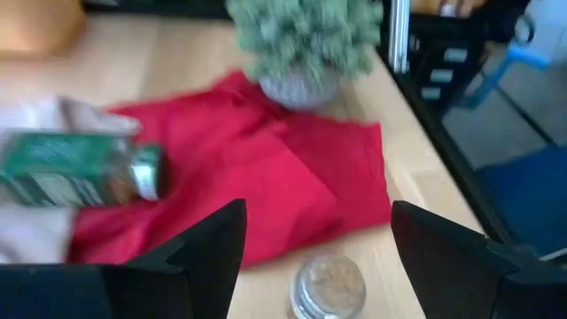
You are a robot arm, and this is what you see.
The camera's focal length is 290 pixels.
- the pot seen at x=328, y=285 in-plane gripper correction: Right by 11 mm / down by 54 mm.
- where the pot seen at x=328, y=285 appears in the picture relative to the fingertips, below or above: Below.
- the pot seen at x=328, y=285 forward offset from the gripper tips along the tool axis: 20 mm.
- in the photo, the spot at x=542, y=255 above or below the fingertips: Below.
